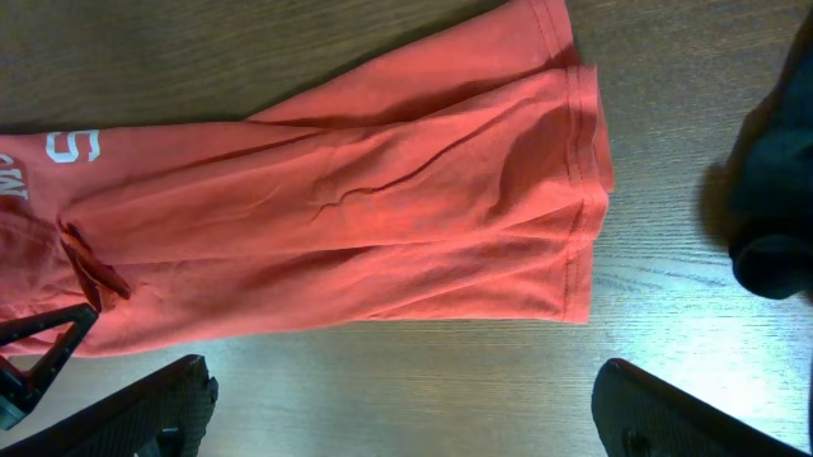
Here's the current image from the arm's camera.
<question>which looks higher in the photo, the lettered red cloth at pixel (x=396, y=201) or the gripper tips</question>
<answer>The lettered red cloth at pixel (x=396, y=201).</answer>
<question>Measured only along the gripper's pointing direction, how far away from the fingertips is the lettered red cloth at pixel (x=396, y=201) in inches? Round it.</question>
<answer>6 inches.</answer>
